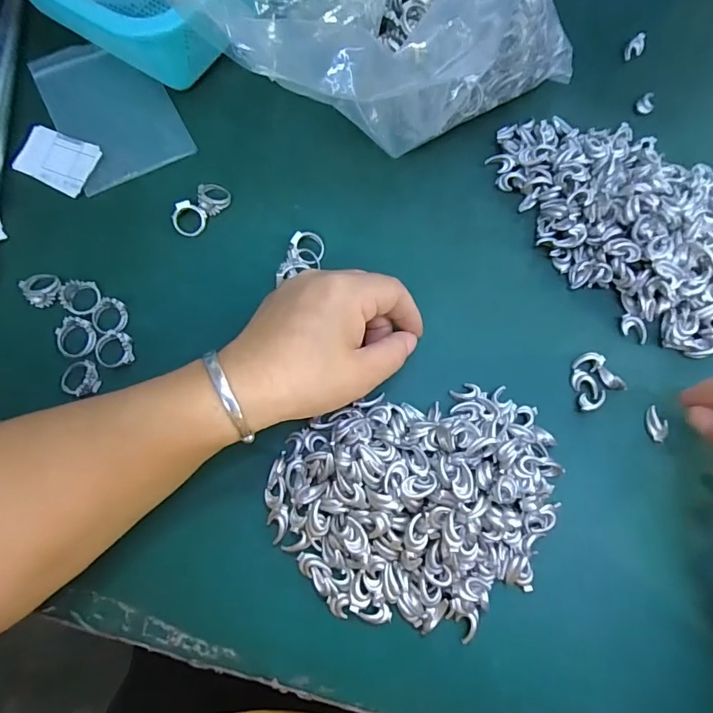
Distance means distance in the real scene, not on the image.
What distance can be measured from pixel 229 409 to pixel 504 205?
0.757 ft

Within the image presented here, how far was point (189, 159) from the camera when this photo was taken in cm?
31.8

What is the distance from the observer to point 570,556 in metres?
0.261

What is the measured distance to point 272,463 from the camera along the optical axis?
0.266m

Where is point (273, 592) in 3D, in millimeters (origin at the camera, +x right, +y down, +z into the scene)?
(-46, 130, 253)

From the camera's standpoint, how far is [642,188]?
0.302 metres

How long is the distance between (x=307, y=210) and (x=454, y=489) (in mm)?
203

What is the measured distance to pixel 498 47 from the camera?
0.930ft

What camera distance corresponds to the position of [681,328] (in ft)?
0.937

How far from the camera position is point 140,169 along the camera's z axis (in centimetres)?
31.2

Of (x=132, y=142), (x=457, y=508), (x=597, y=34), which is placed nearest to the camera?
(x=457, y=508)

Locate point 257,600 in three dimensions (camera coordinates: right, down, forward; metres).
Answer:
(-0.055, 0.134, 0.253)

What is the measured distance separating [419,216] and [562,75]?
16.1 centimetres

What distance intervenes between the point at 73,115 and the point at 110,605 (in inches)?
12.60

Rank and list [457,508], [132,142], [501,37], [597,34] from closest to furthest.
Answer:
[457,508] → [501,37] → [132,142] → [597,34]

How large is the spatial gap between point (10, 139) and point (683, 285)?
450mm

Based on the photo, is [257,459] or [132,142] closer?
[257,459]

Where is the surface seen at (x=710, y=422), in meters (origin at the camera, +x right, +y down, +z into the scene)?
(0.190, 0.035, 0.248)

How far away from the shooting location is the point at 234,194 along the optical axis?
31.3 centimetres

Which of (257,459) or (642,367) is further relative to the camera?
(642,367)

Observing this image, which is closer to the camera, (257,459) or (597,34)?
(257,459)

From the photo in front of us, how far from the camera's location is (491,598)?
0.822 ft

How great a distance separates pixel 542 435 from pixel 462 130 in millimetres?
220
